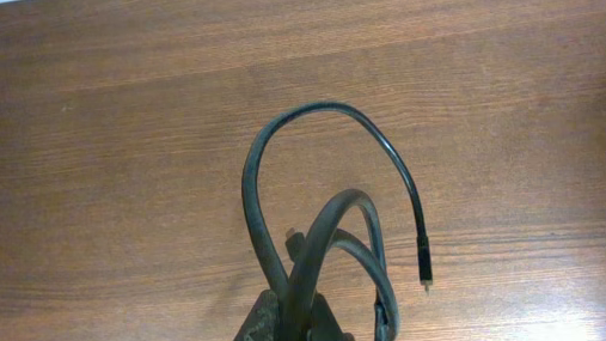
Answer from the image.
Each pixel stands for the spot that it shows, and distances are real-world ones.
The spot at [106, 236] and the spot at [181, 328] sit about 0.146 m from each other.
From the lens, the spot at [565, 323] is about 0.416 m away.
The vector from the spot at [167, 221] to the spot at [371, 74] has a length of 0.307 m.
